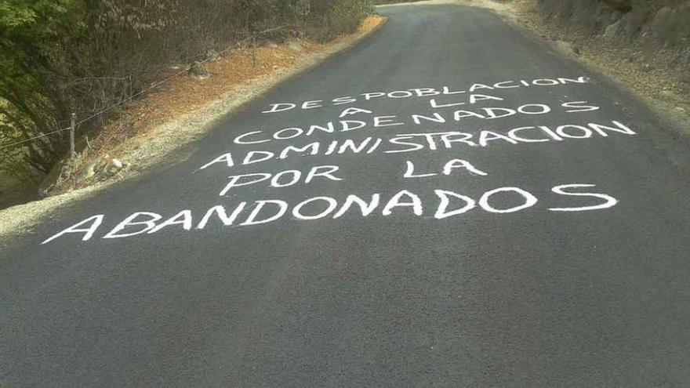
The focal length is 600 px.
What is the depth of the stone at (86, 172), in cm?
918.8
